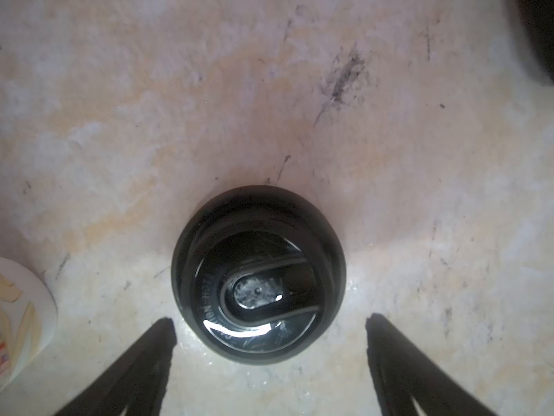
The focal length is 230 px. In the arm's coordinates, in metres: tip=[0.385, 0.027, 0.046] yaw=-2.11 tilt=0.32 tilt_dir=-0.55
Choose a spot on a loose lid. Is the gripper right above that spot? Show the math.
Loose lid: pixel (259, 274)
Going straight down, the gripper lands at: (269, 318)
Gap right in the picture ≈ -0.005 m
Gap up in the picture ≈ 0.019 m
Picture right, in the arm's axes = (cos(yaw), sin(yaw)) = (cos(-2.11), sin(-2.11)) = (-0.513, -0.858)
Picture up, in the arm's axes = (-sin(yaw), cos(yaw)) = (0.858, -0.513)
Move = gap right × picture right + gap up × picture up = -0.005 × (-0.513, -0.858) + 0.019 × (0.858, -0.513) = (0.019, -0.005) m
Target = tip + move = (0.385, 0.027) + (0.019, -0.005) = (0.404, 0.022) m
Distance to move = √(0.019² + (-0.005)²) = 0.01965 m
Lined up (within 0.02 m)? 0.01965 < 0.02, so yes
